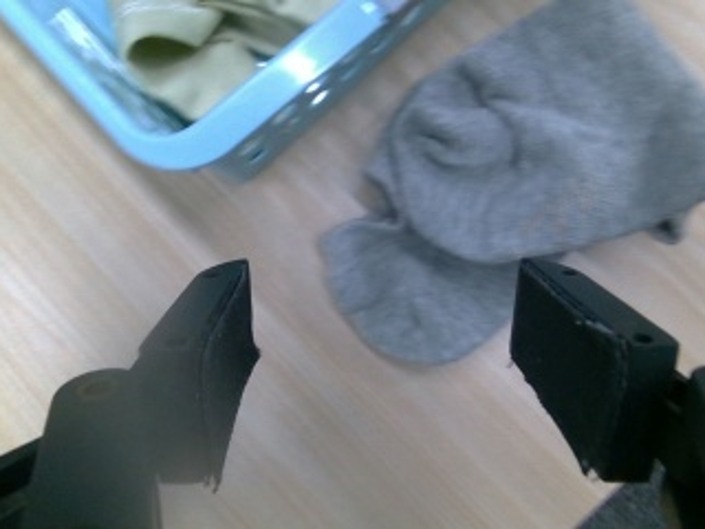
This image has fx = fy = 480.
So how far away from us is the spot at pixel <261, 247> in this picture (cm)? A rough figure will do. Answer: Maybe 19cm.
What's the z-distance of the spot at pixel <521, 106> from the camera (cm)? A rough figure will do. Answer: Estimated at 16cm.
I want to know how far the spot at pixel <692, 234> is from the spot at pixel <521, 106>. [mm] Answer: About 96mm, straight-line.
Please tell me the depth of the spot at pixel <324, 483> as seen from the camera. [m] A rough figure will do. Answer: I'd say 0.19m.
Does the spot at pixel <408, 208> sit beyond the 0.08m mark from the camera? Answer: Yes
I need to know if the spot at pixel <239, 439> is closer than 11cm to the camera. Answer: No
